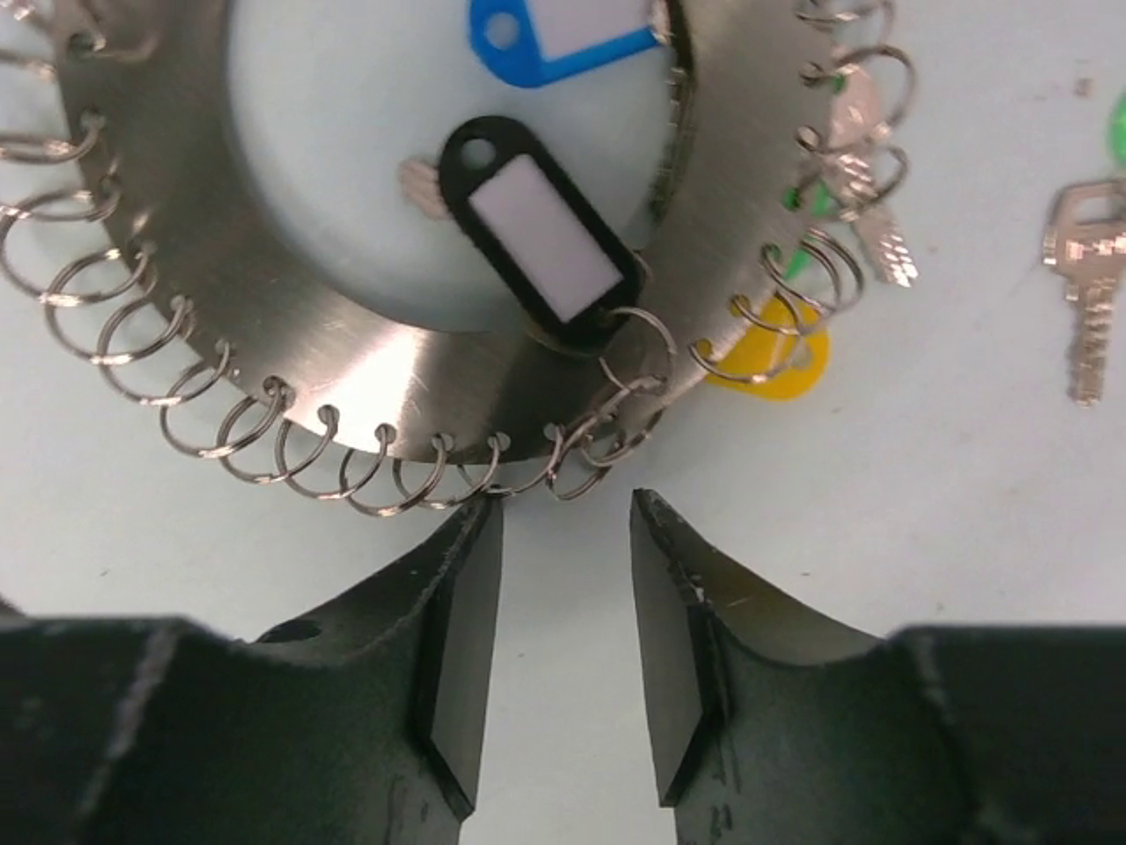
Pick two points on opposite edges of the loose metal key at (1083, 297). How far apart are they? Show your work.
Actual size ~ 5.4 cm
Edges: (1083, 182), (1083, 404)
Apparent size = 404 - 182 = 222 px
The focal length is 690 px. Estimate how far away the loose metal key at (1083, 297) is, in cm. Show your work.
Depth = focal length * actual size / apparent size = 690 * 5.4 / 222 = 16.8 cm
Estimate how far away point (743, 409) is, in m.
0.16
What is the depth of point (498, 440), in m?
0.15
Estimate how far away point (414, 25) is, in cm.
12.7
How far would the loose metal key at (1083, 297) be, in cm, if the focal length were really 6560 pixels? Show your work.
Depth = focal length * actual size / apparent size = 6560 * 5.4 / 222 = 159.6 cm
